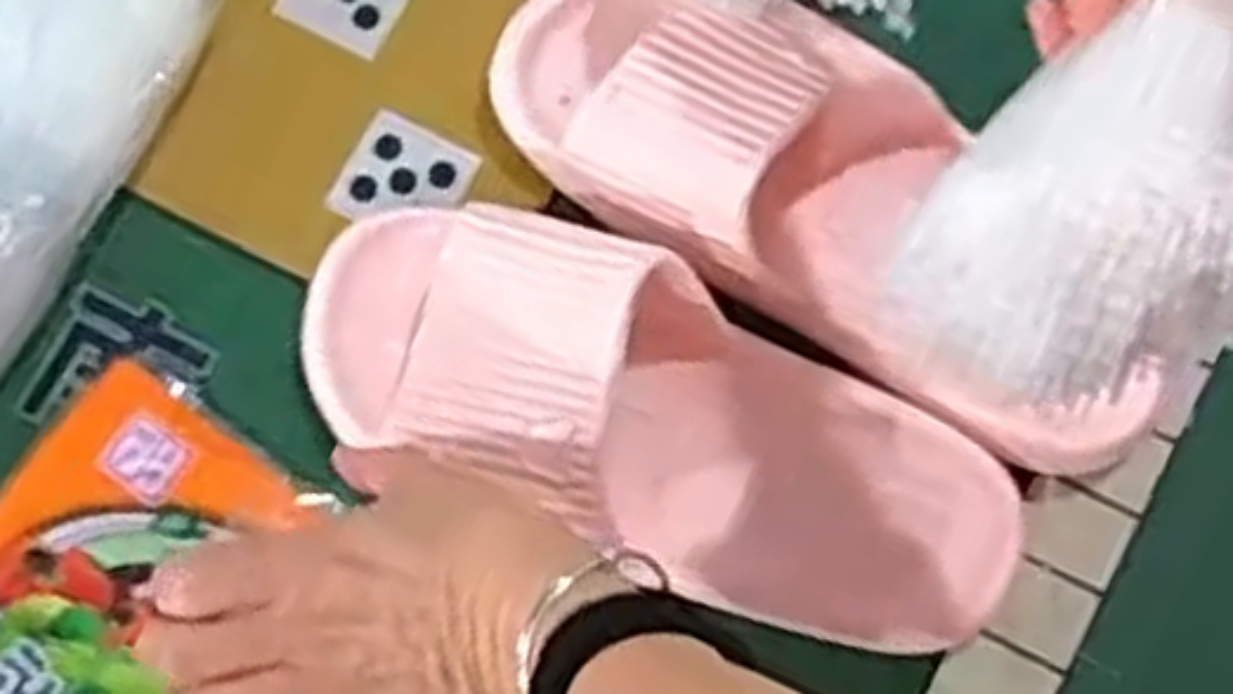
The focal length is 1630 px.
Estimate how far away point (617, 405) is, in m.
0.524
